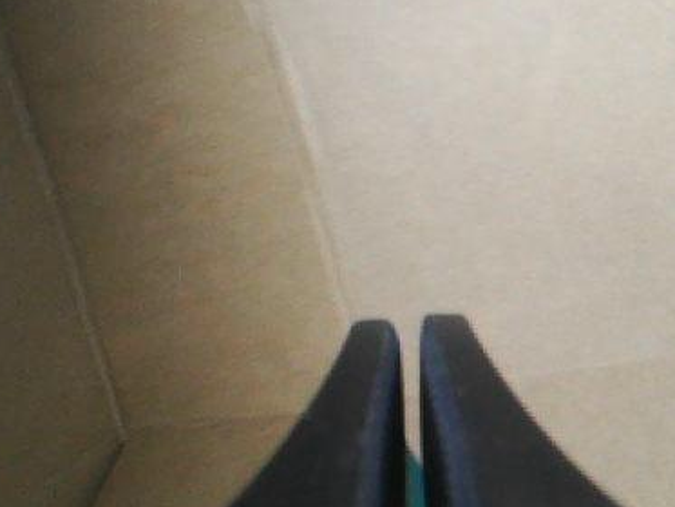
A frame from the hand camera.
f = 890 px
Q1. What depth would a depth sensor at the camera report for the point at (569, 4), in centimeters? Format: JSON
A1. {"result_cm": 30.1}

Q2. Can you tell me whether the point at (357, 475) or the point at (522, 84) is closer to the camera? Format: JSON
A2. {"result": "point at (357, 475)"}

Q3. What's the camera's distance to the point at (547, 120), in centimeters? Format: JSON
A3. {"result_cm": 31.3}

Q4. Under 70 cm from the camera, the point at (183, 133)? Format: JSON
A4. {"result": true}

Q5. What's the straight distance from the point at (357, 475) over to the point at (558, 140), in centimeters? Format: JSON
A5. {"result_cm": 25.1}

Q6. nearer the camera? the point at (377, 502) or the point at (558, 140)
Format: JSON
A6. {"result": "point at (377, 502)"}

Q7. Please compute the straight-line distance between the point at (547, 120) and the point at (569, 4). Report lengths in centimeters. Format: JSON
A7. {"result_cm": 4.2}

